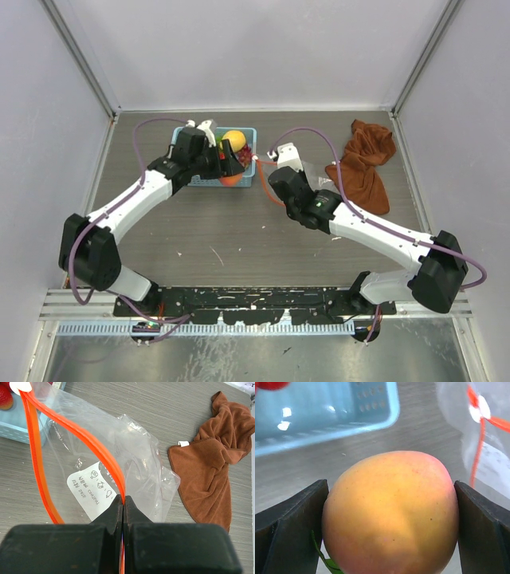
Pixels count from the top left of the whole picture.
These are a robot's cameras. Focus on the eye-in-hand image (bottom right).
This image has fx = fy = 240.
1. What's the camera depth reading for the yellow-orange peach at (389,525)? A rough figure will do. Use a full sentence.
The yellow-orange peach at (389,525) sits 101 mm from the camera.
2. is the point at (375,535) further away than 300 mm from cam
True or false?
False
3. What's the depth to the point at (261,397)? A rough figure will do. Use a full sentence.
In this image, the depth of the point at (261,397) is roughly 247 mm.
4. Which one is more in the foreground, the point at (416,462) or the point at (489,508)? Use a full sentence.
Comparing how far the point at (416,462) and the point at (489,508) are from the camera, the nearer is the point at (489,508).
